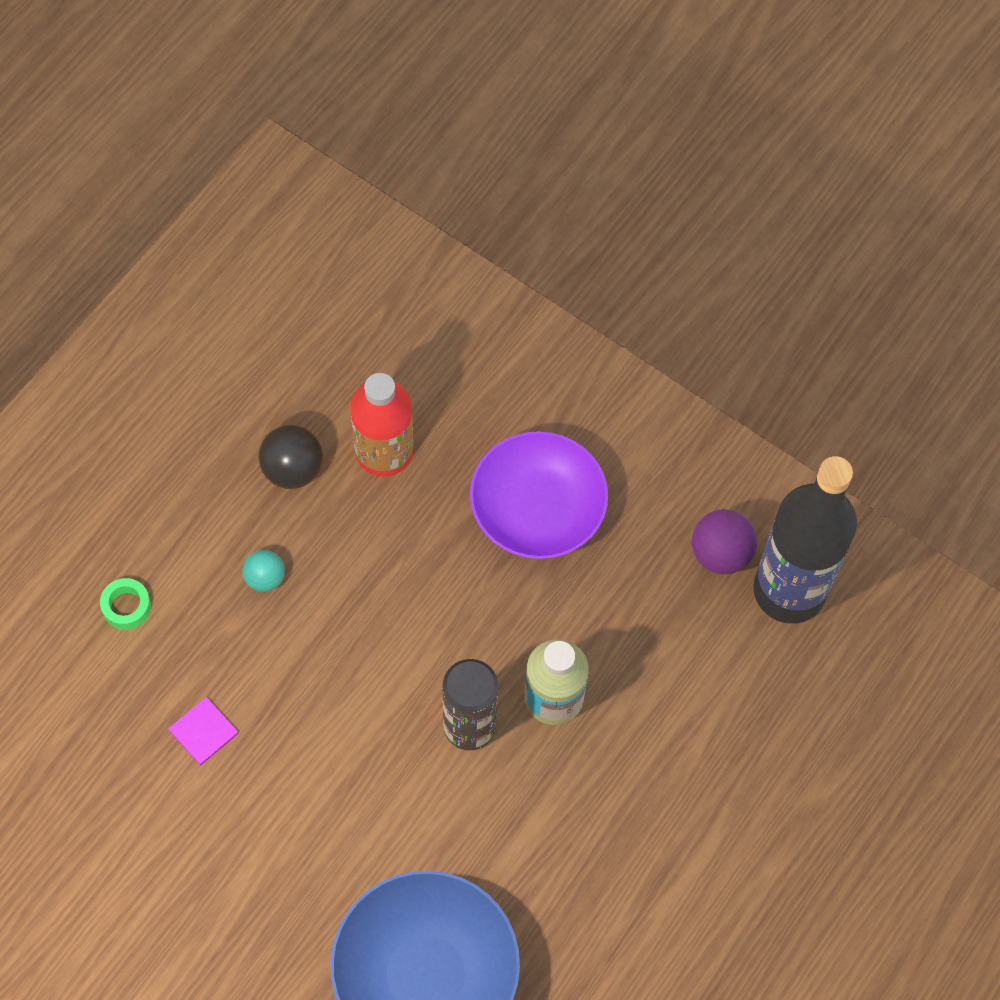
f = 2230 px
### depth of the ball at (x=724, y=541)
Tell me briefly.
2.25 m.

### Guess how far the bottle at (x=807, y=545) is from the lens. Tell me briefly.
Looks like 2.11 m.

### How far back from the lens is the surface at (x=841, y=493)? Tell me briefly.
Roughly 2.04 m from the viewpoint.

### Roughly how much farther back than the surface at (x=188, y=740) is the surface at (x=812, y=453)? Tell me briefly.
Looks like 0.92 m.

